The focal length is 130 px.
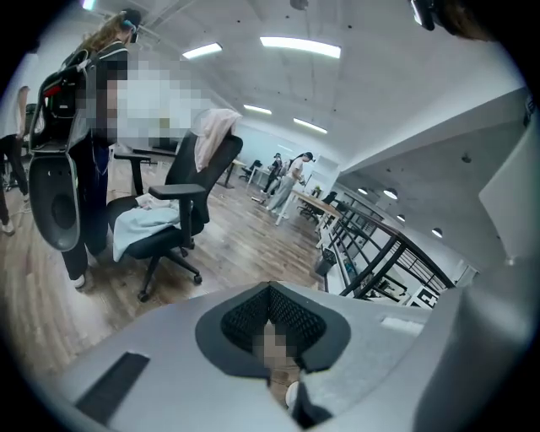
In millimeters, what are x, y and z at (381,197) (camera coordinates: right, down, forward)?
(5623, -1015, 5123)

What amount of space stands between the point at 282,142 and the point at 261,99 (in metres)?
2.16

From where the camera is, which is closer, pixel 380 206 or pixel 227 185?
pixel 227 185

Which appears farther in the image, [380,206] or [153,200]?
[380,206]

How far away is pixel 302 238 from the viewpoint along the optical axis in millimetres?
2477

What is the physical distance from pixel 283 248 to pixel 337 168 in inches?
177.88

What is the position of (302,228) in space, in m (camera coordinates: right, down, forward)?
(0.807, 0.271, 3.047)

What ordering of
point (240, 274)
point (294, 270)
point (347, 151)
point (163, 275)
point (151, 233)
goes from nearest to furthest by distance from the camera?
1. point (151, 233)
2. point (163, 275)
3. point (240, 274)
4. point (294, 270)
5. point (347, 151)

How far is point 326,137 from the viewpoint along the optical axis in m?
4.36

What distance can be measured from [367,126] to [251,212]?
4.43 meters

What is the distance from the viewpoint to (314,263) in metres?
1.82

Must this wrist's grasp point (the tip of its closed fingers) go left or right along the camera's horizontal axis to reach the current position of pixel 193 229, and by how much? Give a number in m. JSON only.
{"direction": "left", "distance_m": 0.486}

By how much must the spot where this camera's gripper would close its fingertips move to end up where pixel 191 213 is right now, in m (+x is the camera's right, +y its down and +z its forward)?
(-0.518, -0.081, 0.652)

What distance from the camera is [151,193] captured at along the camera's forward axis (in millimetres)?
324

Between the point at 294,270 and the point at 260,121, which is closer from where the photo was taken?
the point at 294,270

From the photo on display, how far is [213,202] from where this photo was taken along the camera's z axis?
218.2cm

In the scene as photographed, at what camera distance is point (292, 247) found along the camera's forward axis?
6.512 ft

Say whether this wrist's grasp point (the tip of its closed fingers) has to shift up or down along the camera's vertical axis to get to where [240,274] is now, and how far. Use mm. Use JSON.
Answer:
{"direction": "down", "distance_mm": 478}

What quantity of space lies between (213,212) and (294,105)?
5073 millimetres

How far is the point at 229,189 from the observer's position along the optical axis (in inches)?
129.13

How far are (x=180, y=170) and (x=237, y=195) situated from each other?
235.8 centimetres

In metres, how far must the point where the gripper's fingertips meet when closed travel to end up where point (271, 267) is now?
1.36

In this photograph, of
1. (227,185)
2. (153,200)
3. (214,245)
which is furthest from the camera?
(227,185)

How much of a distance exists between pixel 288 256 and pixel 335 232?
4.504 ft

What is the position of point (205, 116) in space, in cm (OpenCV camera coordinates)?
(-42.4, -66.6, 66.1)

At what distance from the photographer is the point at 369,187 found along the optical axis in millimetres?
5263

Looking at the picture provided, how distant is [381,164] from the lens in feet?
11.54
